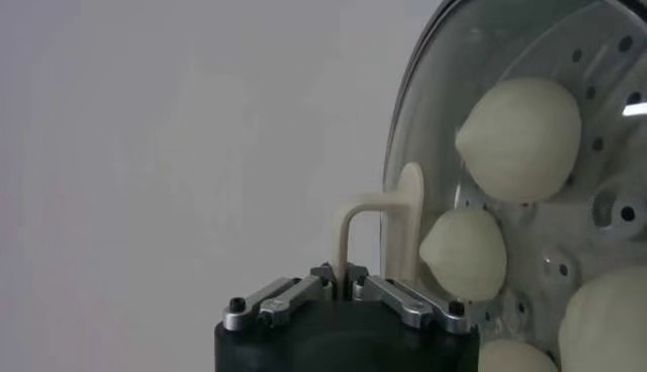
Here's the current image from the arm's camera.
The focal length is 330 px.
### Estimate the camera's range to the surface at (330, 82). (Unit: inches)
17.6 in

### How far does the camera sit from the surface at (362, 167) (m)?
0.465 m

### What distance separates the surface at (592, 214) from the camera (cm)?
17.3 cm

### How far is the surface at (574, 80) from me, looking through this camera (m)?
0.218 m

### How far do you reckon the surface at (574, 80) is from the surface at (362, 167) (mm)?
275 mm

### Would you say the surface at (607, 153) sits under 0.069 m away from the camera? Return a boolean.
false

